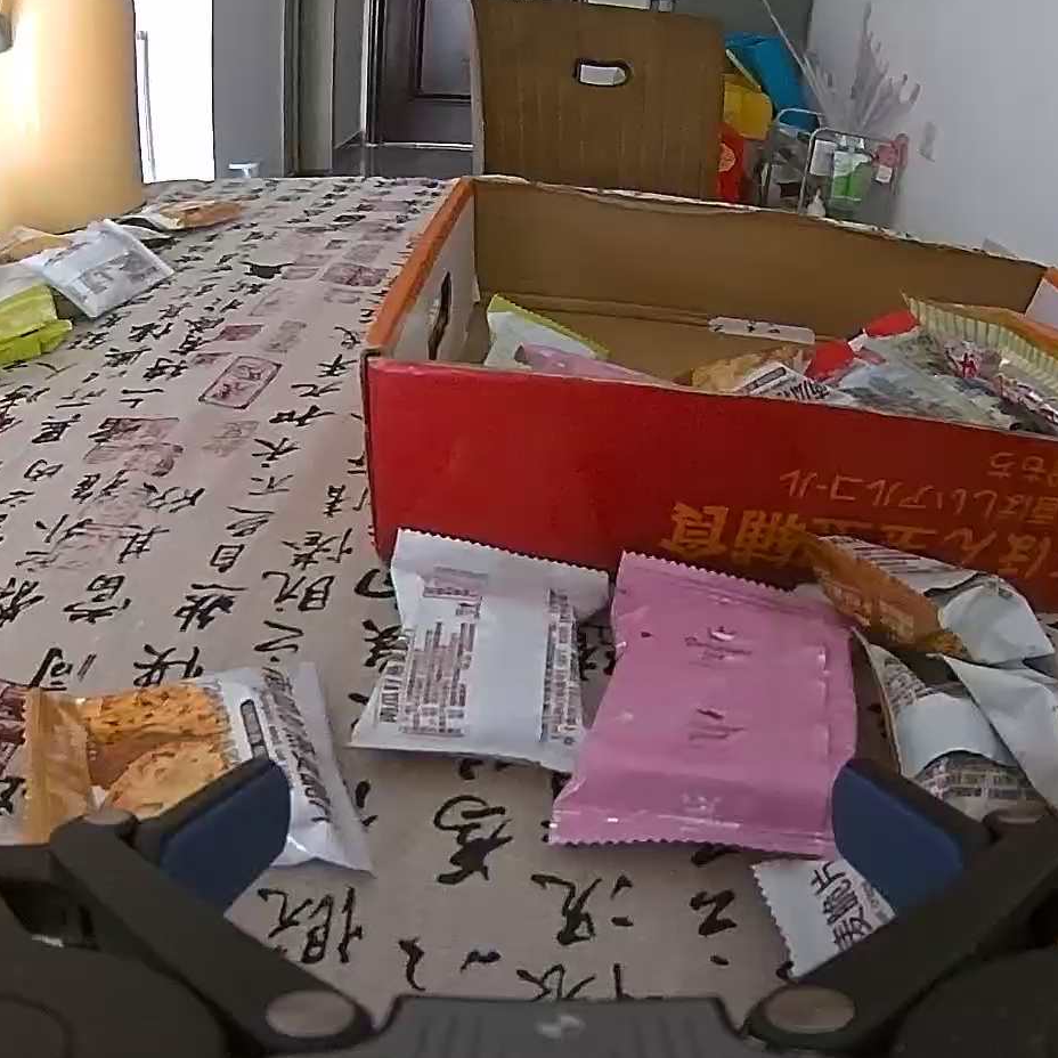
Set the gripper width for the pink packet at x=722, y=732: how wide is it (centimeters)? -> about 5.8 cm
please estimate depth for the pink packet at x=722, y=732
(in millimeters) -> about 185 mm
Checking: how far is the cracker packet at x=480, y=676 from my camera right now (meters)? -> about 0.202 m
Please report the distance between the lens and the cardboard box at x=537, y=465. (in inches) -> about 9.1 in
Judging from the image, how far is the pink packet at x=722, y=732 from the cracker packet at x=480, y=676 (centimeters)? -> about 5.9 cm
